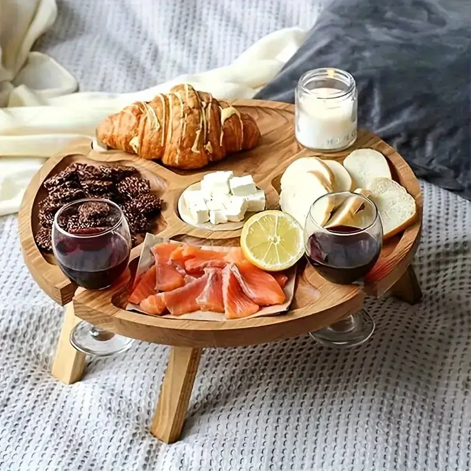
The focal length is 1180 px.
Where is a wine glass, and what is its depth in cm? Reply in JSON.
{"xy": [93, 261], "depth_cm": 103.4}
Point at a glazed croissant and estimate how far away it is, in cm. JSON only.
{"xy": [180, 129], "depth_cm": 121.1}
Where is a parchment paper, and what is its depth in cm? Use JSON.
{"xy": [208, 315], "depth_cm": 104.2}
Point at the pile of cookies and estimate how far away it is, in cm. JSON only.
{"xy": [98, 188], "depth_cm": 116.6}
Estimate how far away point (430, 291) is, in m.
1.282
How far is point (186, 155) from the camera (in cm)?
120.9
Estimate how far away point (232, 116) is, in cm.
123.1
